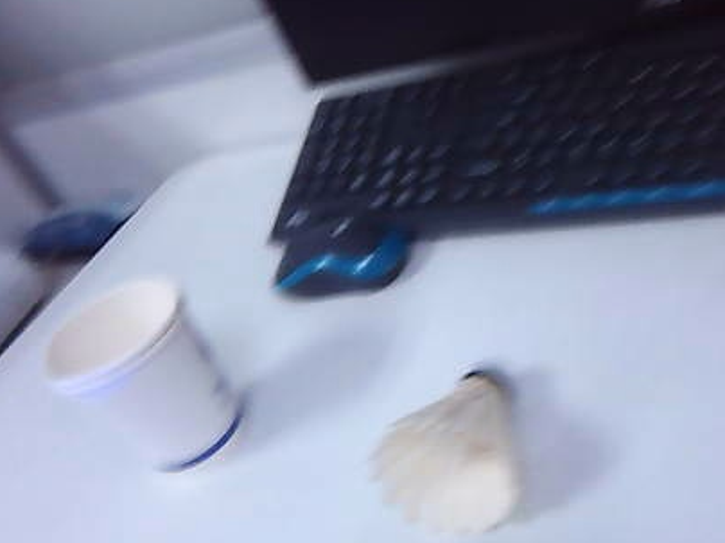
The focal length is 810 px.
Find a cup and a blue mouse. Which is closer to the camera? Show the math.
Cup: at (128, 357), depth ≈ 37.7 cm
Blue mouse: at (349, 255), depth ≈ 50.5 cm
Comparison: 37.7 < 50.5
Closer: cup
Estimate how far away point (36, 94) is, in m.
0.815
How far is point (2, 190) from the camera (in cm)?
87.2
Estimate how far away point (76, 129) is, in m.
0.831
